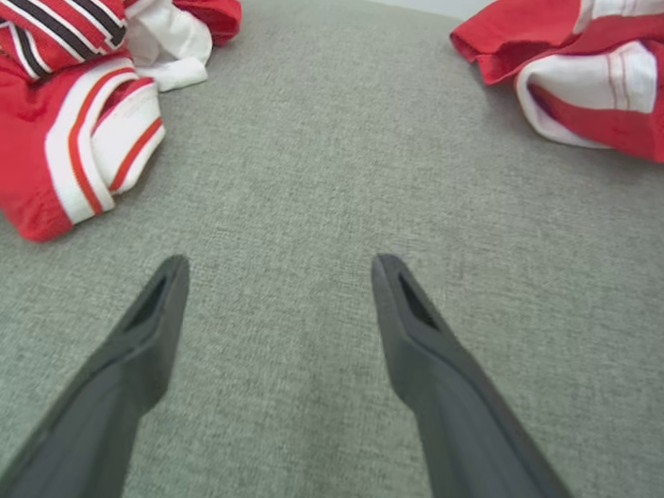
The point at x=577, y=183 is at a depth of 8.7 inches.
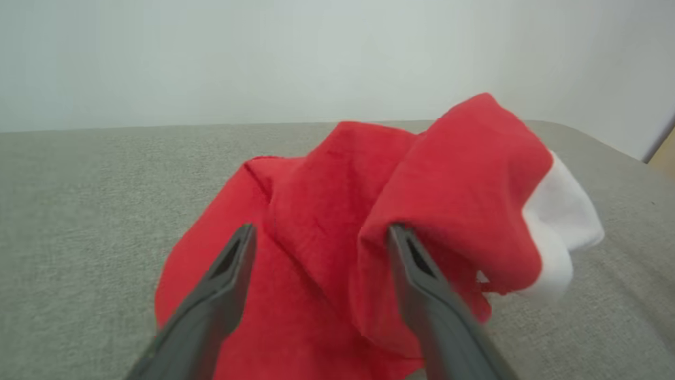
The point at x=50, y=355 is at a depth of 4.5 inches.
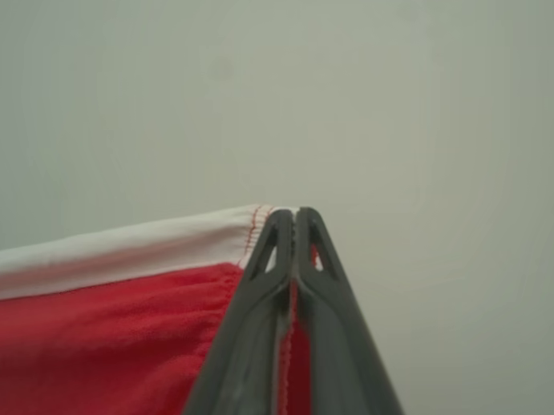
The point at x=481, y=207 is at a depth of 15.3 inches.
